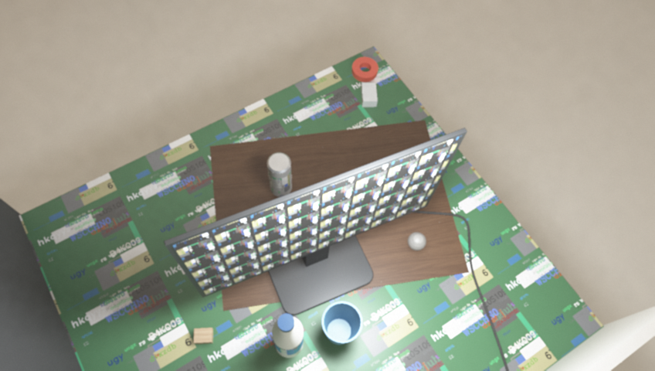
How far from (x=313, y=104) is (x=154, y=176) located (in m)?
0.448

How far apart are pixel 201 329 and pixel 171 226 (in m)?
0.260

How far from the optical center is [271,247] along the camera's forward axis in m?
0.946

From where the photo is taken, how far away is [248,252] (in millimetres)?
917

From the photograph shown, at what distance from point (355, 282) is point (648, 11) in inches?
85.18

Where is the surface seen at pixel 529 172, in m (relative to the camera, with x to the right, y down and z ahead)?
(0.787, -0.050, 2.035)

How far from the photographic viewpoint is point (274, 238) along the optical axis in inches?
35.89

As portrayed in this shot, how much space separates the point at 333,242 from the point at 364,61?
0.593 meters

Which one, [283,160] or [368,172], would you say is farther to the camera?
[283,160]

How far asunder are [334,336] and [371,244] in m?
0.230

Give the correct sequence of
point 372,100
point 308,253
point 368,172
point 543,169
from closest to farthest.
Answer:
1. point 368,172
2. point 308,253
3. point 372,100
4. point 543,169

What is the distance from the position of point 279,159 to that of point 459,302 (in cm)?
51.7

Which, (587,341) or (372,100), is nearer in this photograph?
(587,341)

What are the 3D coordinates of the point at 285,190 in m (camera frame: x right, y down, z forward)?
(-0.100, 0.012, 1.241)

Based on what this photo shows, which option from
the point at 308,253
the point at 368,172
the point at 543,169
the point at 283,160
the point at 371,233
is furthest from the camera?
the point at 543,169

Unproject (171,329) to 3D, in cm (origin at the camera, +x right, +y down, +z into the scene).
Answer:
(-33.6, 31.1, 112.7)

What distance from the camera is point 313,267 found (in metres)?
1.189

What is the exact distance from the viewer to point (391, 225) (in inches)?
49.29

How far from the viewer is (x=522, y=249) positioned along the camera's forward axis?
1.241 meters

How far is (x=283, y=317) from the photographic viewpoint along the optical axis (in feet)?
3.021

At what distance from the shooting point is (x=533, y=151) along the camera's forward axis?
6.813ft

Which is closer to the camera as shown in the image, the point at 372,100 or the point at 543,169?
the point at 372,100

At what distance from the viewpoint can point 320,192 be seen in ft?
2.683
